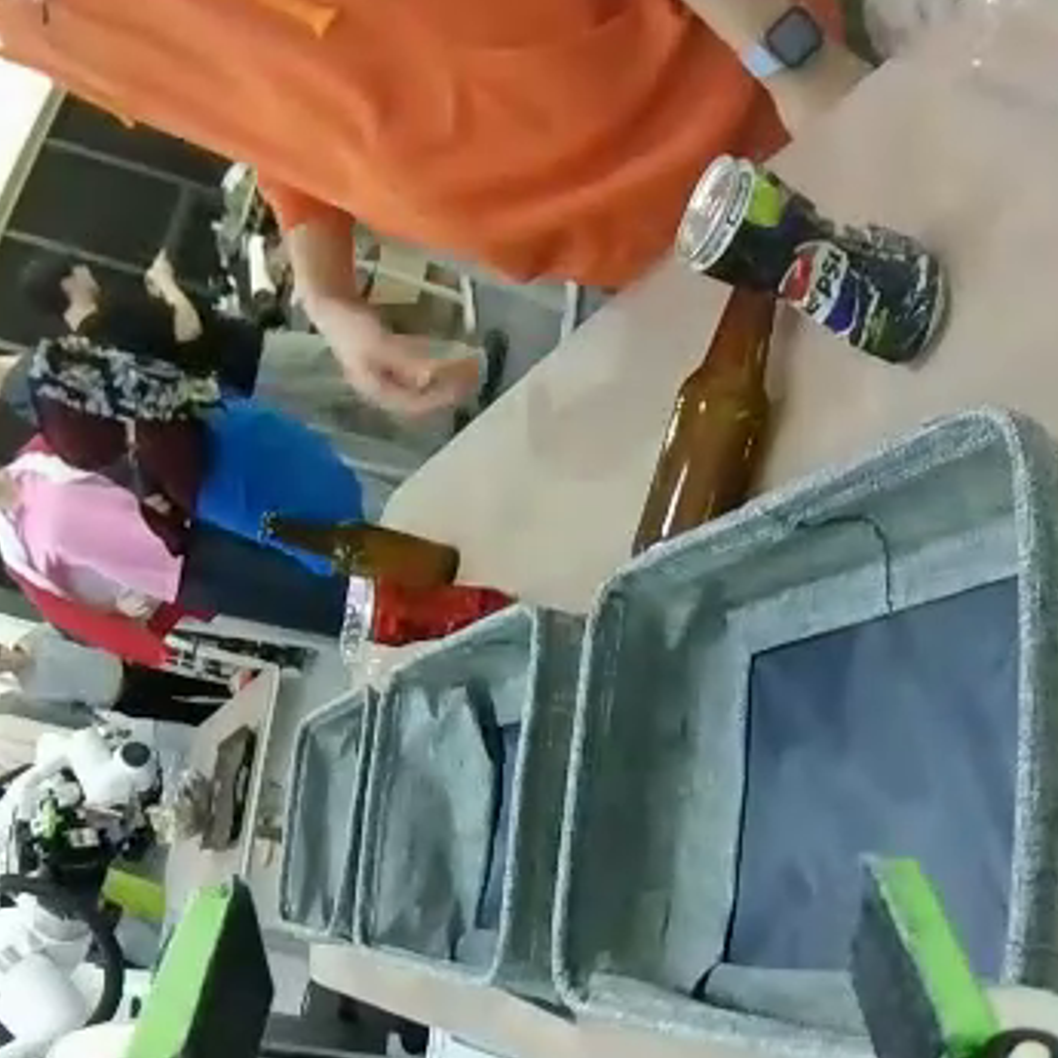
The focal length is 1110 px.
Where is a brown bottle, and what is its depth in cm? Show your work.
Position in the image: (706, 458)
Edge pixels: (673, 416), (758, 441)
Size in pixels = √((758 − 673)² + (441 − 416)²) = 89 px
Real size ≈ 5.1 cm
Depth = focal length × real size ÷ size in pixels = 1110 × 5.1 ÷ 89 = 63.6 cm
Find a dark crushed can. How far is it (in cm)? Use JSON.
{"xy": [872, 286], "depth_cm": 50.0}
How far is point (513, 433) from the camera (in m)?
1.02
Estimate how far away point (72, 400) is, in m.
2.12
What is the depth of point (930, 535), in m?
0.46
